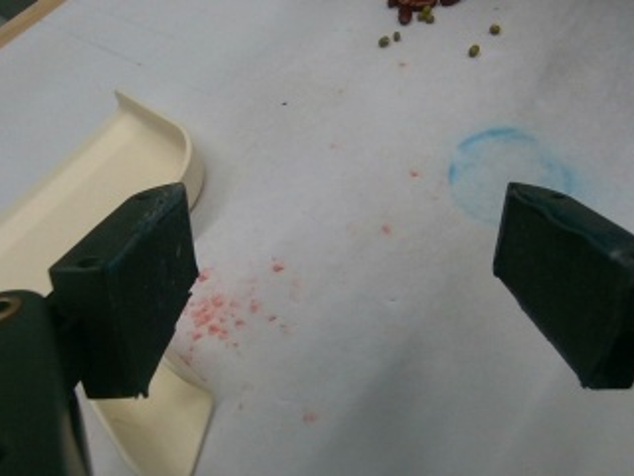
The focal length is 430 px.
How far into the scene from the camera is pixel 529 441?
0.399 feet

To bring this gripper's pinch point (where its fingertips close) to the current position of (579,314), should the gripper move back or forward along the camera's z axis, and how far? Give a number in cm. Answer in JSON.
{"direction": "back", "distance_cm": 2.7}

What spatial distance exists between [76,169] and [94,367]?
190mm

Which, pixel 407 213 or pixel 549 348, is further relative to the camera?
pixel 407 213

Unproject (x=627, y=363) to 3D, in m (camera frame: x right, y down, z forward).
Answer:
(0.056, 0.023, 0.077)

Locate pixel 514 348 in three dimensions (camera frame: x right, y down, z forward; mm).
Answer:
(63, 35, 136)

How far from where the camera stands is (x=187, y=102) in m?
0.247

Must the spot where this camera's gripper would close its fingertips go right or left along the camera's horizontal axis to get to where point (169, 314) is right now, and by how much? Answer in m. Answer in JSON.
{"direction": "left", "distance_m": 0.039}

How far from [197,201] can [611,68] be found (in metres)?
0.194

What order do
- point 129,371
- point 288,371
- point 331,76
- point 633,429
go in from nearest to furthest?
point 129,371, point 633,429, point 288,371, point 331,76

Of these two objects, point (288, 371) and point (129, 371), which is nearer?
point (129, 371)

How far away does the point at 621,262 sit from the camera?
0.071 m

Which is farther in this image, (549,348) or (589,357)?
(549,348)

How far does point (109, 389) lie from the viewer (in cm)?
8.0

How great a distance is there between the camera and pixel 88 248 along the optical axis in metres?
0.079

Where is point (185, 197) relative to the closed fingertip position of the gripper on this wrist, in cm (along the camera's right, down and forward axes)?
(-3.9, -0.6, -0.1)

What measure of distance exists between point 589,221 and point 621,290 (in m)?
0.018

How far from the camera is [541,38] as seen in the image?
0.204m

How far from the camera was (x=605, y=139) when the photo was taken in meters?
0.167

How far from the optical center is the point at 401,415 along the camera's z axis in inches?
5.26

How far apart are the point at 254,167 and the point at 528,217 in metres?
0.138

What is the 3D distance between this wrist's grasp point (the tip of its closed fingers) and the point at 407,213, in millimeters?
71

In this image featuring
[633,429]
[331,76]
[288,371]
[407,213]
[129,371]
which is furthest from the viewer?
[331,76]

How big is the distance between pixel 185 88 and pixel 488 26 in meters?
0.171

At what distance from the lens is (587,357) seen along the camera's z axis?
0.262 ft

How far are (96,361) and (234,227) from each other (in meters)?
0.115

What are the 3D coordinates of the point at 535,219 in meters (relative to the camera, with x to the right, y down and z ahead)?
(0.047, -0.004, 0.092)
